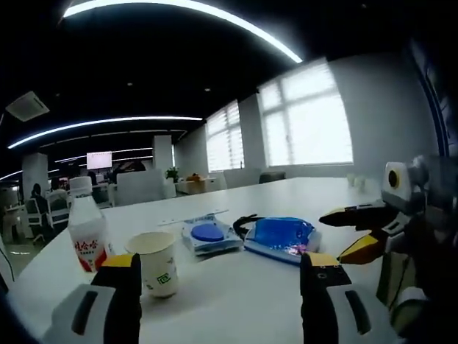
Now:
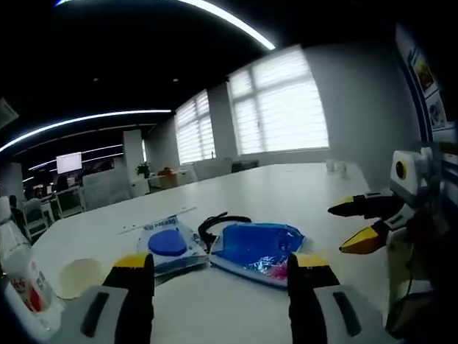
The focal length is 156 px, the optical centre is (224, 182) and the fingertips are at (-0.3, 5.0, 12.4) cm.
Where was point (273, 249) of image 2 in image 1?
[292, 236]
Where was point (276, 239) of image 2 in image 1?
[294, 229]
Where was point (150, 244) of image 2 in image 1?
[193, 232]
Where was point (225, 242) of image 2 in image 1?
[256, 231]
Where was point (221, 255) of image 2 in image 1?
[254, 240]
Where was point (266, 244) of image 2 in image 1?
[287, 233]
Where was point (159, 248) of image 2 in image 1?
[202, 236]
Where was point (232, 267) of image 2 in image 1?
[262, 248]
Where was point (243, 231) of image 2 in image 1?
[271, 223]
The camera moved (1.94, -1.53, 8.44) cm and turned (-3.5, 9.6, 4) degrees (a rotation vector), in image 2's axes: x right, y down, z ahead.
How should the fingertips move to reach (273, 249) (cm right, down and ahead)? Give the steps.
Match in image 1: (292, 236)
Lens distortion: significant, but it mostly cancels in the depth
With the camera's turn undone = (292, 236) rotated by (3.5, -9.6, -4) degrees = (265, 219)
Parallax in y = 219 − 249 = -30 px
Pixels from centre = 219 − 182 = 37 px
Depth = (focal length × move down − pixels from centre × move ahead) ÷ parallax = (156 × (-1.53) − 37 × 8.44) ÷ (-30) = (-238.68 − 312.28) ÷ (-30) = -550.96 ÷ (-30) = 18.4 cm
Right of the camera ≈ 6.5 cm
Down from the camera ≈ 8.7 cm
Offset = (right, down, depth) − fingertips = (6.5, 8.7, 18.4) − (-0.3, 5.0, 12.4) = (6.8, 3.7, 6.0) cm
Between the fingers? no
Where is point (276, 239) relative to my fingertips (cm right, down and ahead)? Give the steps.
Match in image 1: (294, 229)
Lens distortion: significant, but it mostly cancels in the depth
With the camera's turn undone = (294, 229) rotated by (3.5, -9.6, -4) degrees = (266, 213)
Parallax in y = 213 − 239 = -26 px
Pixels from centre = 213 − 182 = 31 px
Depth = (focal length × move down − pixels from centre × move ahead) ÷ parallax = (156 × (-1.53) − 31 × 8.44) ÷ (-26) = (-238.68 − 261.64) ÷ (-26) = -500.32 ÷ (-26) = 19.2 cm
Right of the camera ≈ 7.0 cm
Down from the camera ≈ 7.7 cm
Offset = (right, down, depth) − fingertips = (7.0, 7.7, 19.2) − (-0.3, 5.0, 12.4) = (7.3, 2.7, 6.8) cm
Between the fingers? no
